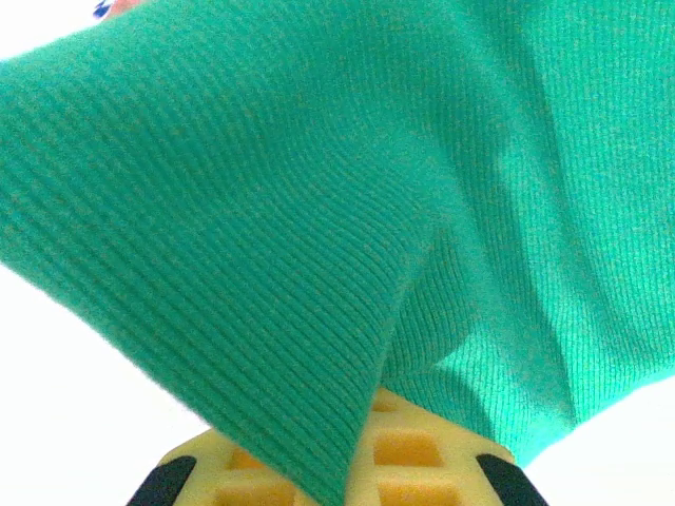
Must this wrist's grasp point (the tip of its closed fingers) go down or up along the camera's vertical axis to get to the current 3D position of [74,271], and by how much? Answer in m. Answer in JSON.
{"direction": "up", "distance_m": 0.033}

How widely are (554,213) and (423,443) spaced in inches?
3.21

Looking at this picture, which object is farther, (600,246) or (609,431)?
(609,431)

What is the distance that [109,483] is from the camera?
0.652 feet

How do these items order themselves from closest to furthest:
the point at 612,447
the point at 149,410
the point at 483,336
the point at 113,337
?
the point at 113,337 < the point at 483,336 < the point at 149,410 < the point at 612,447

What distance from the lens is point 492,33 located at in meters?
0.108

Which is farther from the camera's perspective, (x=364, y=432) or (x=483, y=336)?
(x=483, y=336)

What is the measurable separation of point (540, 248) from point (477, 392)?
0.147 feet

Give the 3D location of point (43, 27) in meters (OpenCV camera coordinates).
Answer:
(-0.154, -0.121, 0.219)

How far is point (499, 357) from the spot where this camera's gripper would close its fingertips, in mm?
48

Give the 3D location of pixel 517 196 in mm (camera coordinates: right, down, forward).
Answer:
(51, -16, 113)

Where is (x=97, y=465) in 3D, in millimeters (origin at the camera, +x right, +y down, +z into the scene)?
(-114, 103, 199)

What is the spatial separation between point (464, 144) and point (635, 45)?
53mm

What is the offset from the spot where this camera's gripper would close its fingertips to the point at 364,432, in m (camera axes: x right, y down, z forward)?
(0.005, -0.005, -0.024)

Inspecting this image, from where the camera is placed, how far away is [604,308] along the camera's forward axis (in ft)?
0.411

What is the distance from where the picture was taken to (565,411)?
12.9cm

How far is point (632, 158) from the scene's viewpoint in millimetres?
117

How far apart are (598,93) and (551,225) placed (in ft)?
0.124

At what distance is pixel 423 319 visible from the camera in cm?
9.9

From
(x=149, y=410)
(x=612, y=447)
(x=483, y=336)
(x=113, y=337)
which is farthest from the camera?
(x=612, y=447)

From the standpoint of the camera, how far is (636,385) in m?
0.128

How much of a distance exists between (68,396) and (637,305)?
24.1 centimetres

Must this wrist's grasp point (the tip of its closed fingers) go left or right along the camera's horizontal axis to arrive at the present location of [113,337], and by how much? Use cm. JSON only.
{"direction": "left", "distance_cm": 2.7}

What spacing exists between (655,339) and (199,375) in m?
0.136

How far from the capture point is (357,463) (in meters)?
0.061

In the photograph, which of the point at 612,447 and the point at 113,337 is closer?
the point at 113,337

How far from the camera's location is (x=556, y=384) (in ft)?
0.413
